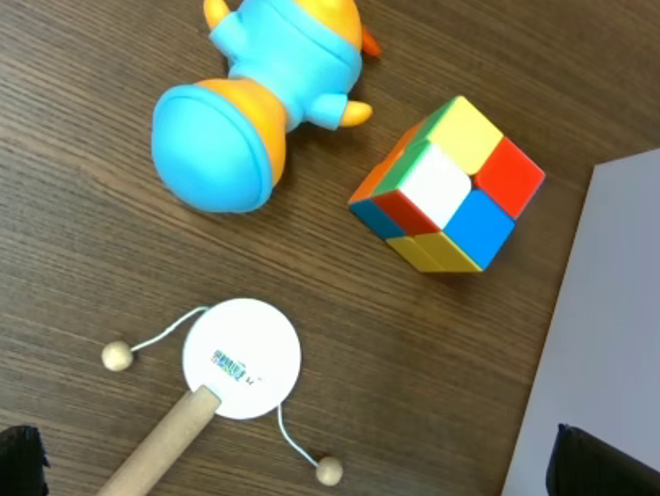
how much do we translate the arm in the plane perpendicular to the gripper's axis to target the colour cube -> right by 2.2 in, then up by 0.2 in
what's the side-to-side gap from the fingers to the wooden stick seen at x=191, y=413 -> left by 1.7 in
What's the lateral misalignment of the white disc rattle relative to the jaws? -> left by 0.9 in
The wooden stick: how far in front of the fingers, along the direction the hand points? -> roughly 3.6 in
Determine if the end effector, advanced 3 in along its pointing direction, would still be short of the white disc rattle. (yes/no) -> yes
